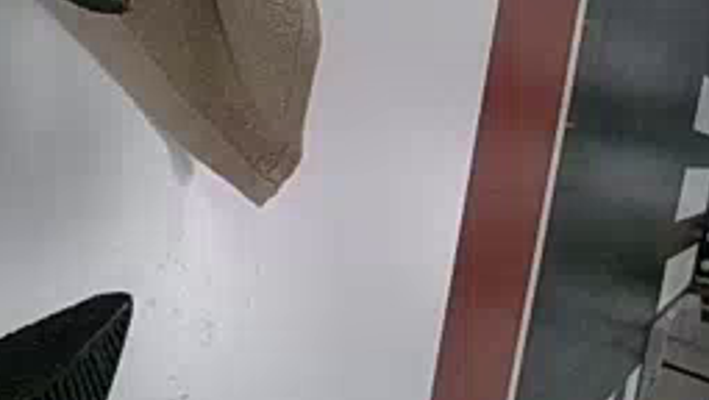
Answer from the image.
how about pixel column 643, row 79, is it farther than 1.9 m from the camera
Answer yes or no.
Answer:
yes
From pixel column 643, row 79, how far is pixel column 493, row 315 (meters)? A rough figure will do.
Answer:
~2.3 m
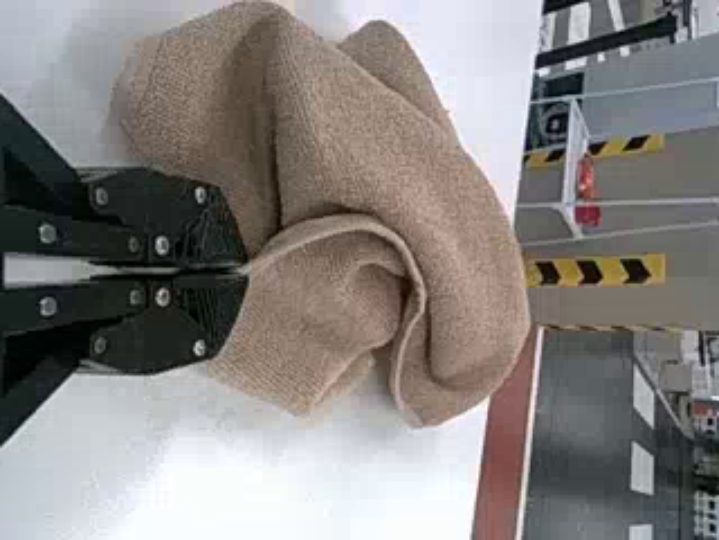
how about pixel column 717, row 417, is it farther than 18 m from the camera
Answer yes or no.
Answer:
no
From pixel column 315, row 469, how far is pixel column 717, row 417 (meters)? A rough figure will do.
Answer:
~15.4 m
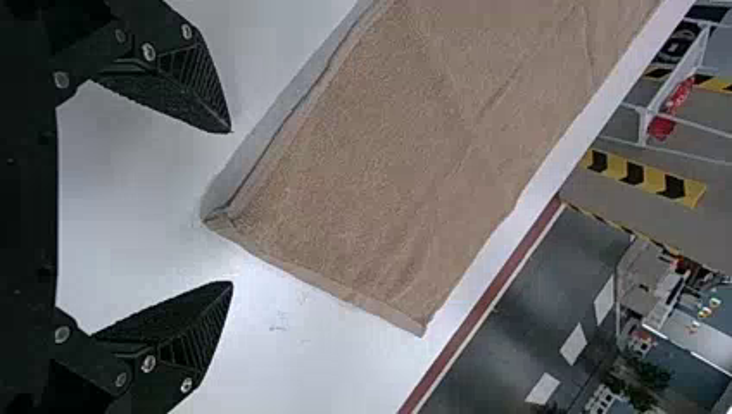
how about pixel column 662, row 366, is it farther than 23 m from the camera
Answer yes or no.
Answer:
no
From pixel column 662, row 366, how far is pixel column 617, row 351 (meters)? A rough figure will do.
Answer:
~1.2 m
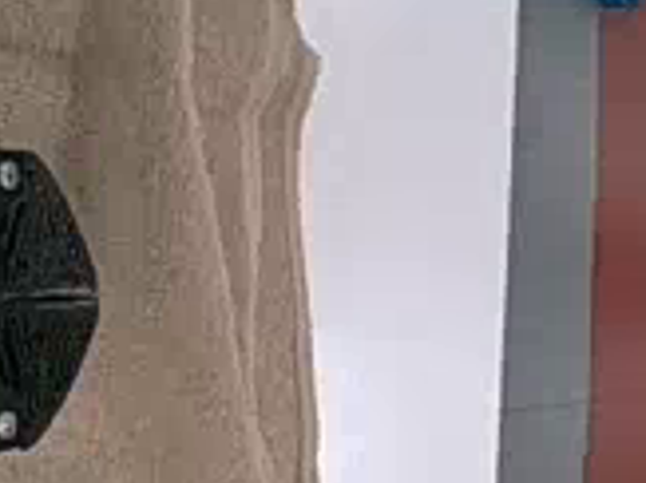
how about pixel column 271, row 251, is it farther than 0.5 m from the camera
Answer yes or no.
Answer:
no
From pixel column 108, row 350, how far is pixel column 556, row 302 (meters)? A rough figure will do.
Answer:
~1.8 m
